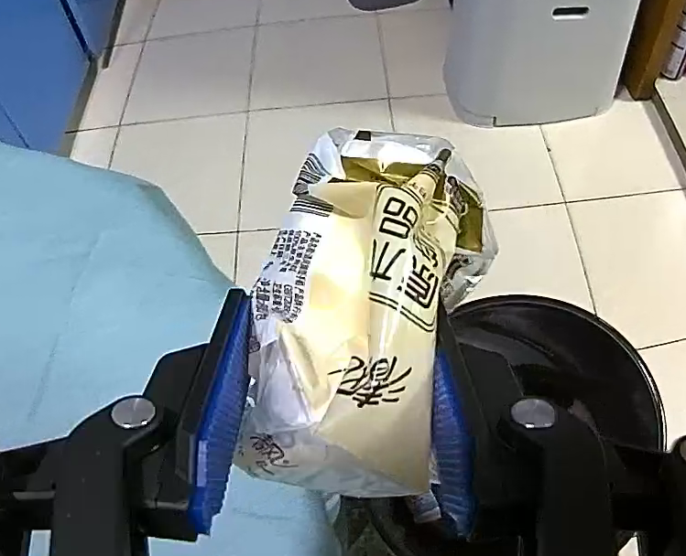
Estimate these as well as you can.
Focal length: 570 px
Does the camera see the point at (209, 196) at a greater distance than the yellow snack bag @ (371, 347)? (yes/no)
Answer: yes
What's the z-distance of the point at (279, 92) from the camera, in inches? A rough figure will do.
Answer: The depth is 46 inches.
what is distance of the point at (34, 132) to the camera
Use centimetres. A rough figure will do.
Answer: Looks like 98 centimetres.
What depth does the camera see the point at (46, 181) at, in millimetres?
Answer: 319 millimetres from the camera.
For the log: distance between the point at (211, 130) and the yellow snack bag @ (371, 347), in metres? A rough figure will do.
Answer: ~1.11 metres
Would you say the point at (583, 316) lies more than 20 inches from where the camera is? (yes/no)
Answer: no
